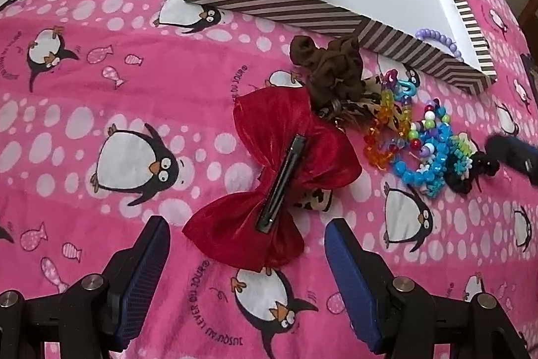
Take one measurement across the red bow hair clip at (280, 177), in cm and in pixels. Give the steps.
Physical span ≈ 9.7 cm
Edges: (243, 268), (310, 107)
Span in pixels = √((310 - 243)² + (268 - 107)²) = 174 px
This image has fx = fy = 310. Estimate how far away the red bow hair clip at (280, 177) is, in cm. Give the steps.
Depth = focal length · physical span / span in pixels = 310 · 9.7 / 174 = 17.3 cm
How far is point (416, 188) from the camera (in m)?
0.21
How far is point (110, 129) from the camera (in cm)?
18.0
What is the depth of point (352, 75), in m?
0.19
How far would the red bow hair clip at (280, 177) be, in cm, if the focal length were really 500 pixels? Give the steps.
Depth = focal length · physical span / span in pixels = 500 · 9.7 / 174 = 27.9 cm
